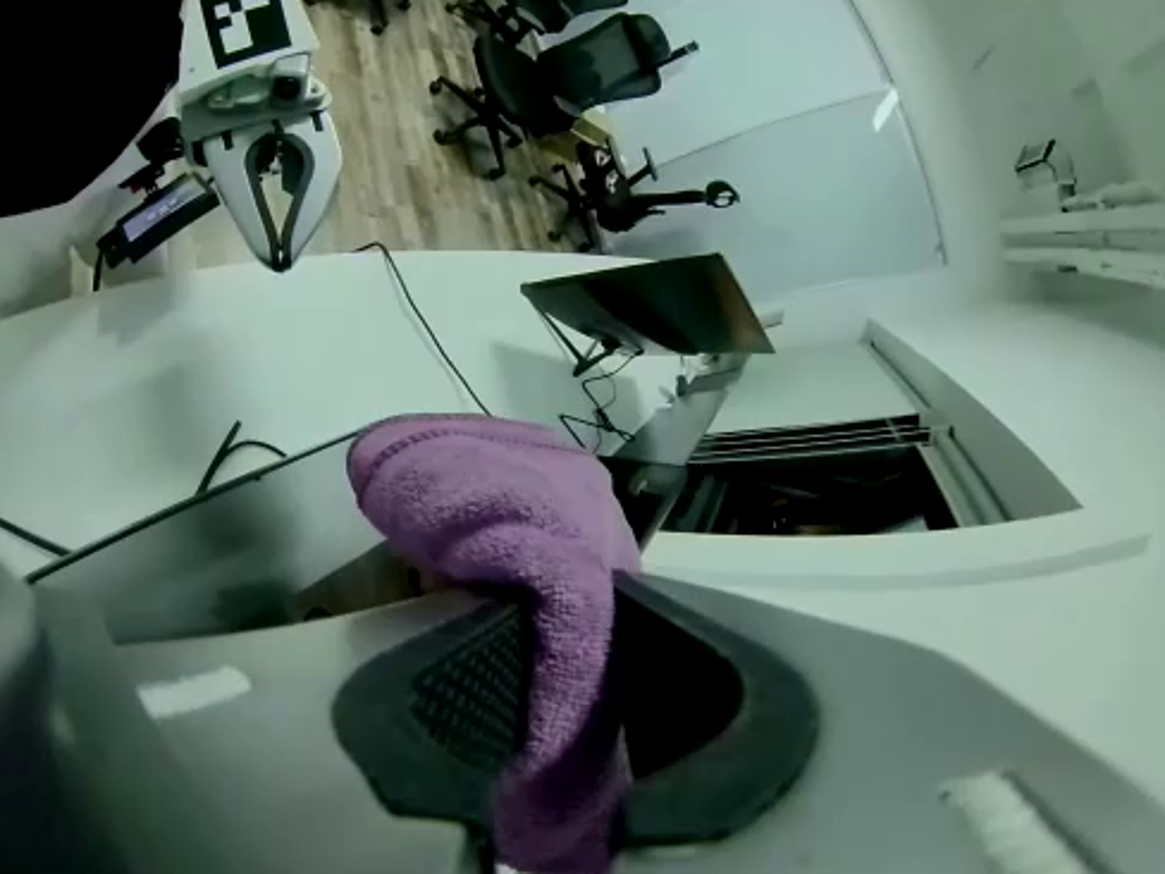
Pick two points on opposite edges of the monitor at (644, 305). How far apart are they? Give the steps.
Actual size ≈ 39.6 cm
Edge pixels: (538, 309), (748, 303)
Apparent size = √((748 − 538)² + (309 − 303)²) = 210 px
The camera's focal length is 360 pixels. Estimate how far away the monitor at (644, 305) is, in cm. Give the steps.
Depth = focal length × actual size ÷ apparent size = 360 × 39.6 ÷ 210 = 67.9 cm
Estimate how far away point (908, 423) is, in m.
1.045
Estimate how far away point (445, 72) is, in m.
1.642
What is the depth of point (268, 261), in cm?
18.2
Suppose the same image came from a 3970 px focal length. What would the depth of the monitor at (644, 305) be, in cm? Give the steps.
Depth = focal length × actual size ÷ apparent size = 3970 × 39.6 ÷ 210 = 748.6 cm
